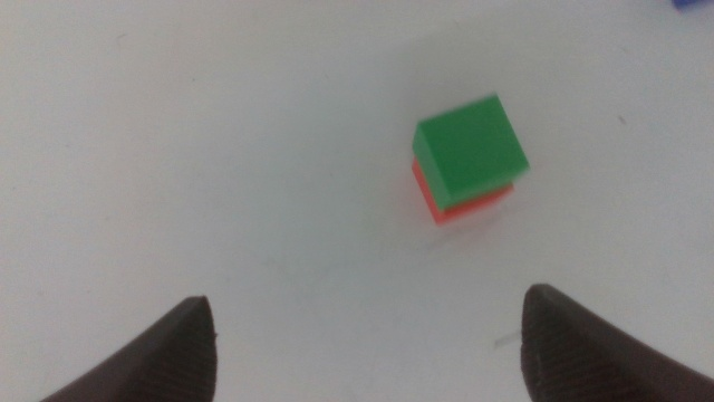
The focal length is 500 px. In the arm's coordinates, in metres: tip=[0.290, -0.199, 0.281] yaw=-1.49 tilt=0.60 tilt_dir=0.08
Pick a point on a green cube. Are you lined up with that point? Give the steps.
Green cube: at (470, 155)
Spot straight below the gripper: (366, 324)
Offset right in the picture ≈ 0.059 m
Offset up in the picture ≈ 0.089 m
Picture right, in the arm's axes = (cos(yaw), sin(yaw)) = (cos(-1.49), sin(-1.49)) = (0.081, -0.997)
Picture up, in the arm's axes = (-sin(yaw), cos(yaw)) = (0.997, 0.081)
Move = offset right × picture right + offset up × picture up = 0.059 × (0.081, -0.997) + 0.089 × (0.997, 0.081) = (0.094, -0.052) m
Goal = tip + move = (0.290, -0.199) + (0.094, -0.052) = (0.384, -0.251) m
Distance to move = √(0.094² + (-0.052)²) = 0.107 m
Lined up (within 0.02 m)? 0.107 ≥ 0.02, so no
